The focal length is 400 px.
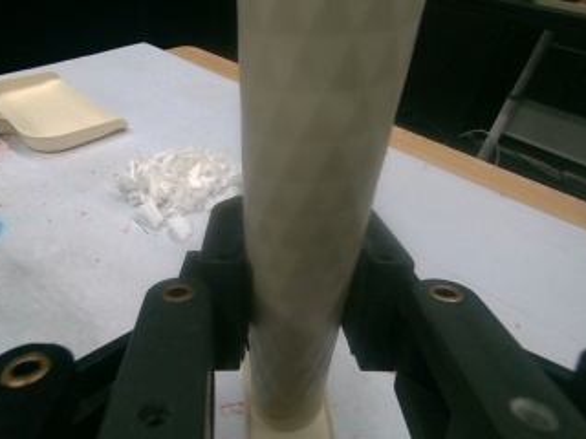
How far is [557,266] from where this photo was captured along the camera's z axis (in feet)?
1.157

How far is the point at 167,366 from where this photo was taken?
5.3 cm

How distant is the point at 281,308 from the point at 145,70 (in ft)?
1.926

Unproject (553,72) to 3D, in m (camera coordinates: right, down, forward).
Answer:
(0.868, -0.494, 1.406)

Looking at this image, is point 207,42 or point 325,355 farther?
point 207,42

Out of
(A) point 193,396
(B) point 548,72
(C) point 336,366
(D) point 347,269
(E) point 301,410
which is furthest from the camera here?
(B) point 548,72

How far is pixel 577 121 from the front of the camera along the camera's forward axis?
4.714 ft

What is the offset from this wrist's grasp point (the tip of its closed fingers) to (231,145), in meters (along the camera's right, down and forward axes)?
(-0.067, -0.088, 0.323)

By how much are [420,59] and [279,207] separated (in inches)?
77.24

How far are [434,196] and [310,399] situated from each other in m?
0.332

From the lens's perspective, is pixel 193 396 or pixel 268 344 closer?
pixel 193 396

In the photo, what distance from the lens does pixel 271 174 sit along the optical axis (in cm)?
6.3

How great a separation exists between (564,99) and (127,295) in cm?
161.9

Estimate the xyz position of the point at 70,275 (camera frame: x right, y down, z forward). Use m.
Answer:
(-0.159, 0.040, 0.270)

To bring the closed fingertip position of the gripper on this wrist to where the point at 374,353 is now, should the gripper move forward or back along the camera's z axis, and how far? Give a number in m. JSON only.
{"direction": "back", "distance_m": 0.029}

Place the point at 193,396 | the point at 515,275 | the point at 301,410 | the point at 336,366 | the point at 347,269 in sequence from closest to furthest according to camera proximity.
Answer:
the point at 193,396, the point at 347,269, the point at 301,410, the point at 336,366, the point at 515,275

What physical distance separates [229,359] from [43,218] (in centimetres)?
29.9

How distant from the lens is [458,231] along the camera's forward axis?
0.371 m

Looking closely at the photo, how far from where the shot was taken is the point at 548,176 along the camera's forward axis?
6.013 feet

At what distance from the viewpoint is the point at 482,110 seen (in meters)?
1.655

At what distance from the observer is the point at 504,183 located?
48.1cm

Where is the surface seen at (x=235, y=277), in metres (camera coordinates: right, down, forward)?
(-0.011, 0.011, 0.077)

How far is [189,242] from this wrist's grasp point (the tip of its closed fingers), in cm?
21.6

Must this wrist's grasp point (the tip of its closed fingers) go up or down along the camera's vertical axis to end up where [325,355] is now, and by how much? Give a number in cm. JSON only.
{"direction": "down", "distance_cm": 2.7}

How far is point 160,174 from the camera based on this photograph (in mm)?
371

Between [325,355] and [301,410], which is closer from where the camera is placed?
[325,355]
